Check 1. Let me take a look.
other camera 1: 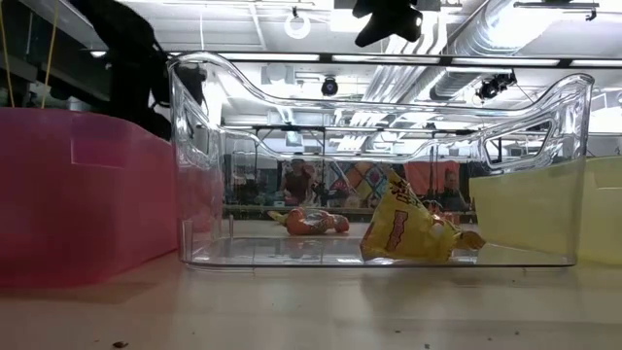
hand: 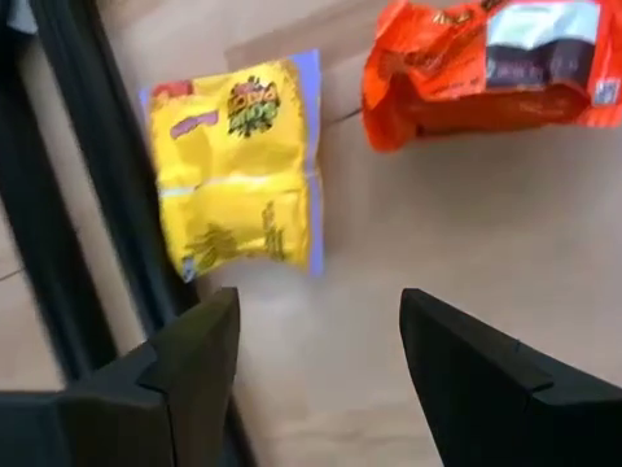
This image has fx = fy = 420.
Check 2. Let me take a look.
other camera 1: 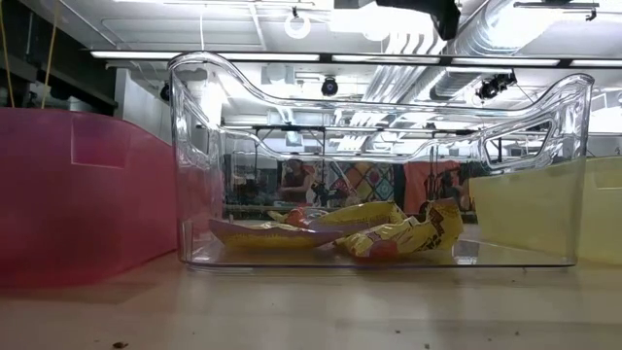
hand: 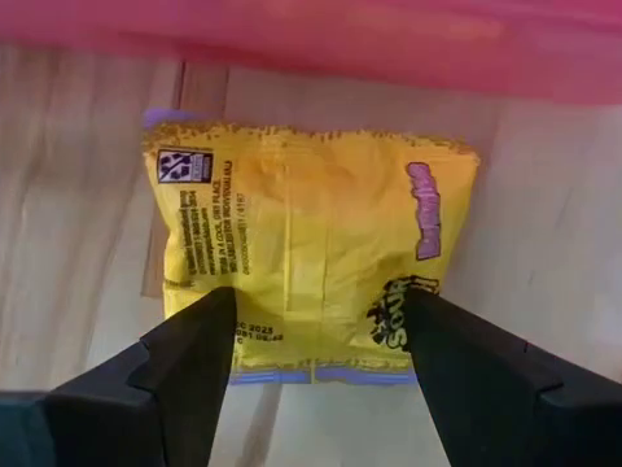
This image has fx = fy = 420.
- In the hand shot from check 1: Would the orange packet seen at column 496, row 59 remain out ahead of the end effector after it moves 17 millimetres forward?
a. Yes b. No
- a
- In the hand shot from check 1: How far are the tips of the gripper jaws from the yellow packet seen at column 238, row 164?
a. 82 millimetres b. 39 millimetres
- a
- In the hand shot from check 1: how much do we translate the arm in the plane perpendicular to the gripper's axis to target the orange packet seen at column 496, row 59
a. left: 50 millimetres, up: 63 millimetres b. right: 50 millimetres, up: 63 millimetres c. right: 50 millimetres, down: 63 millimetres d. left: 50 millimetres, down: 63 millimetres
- b
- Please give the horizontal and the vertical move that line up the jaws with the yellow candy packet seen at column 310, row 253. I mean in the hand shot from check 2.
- left: 5 millimetres, up: 18 millimetres
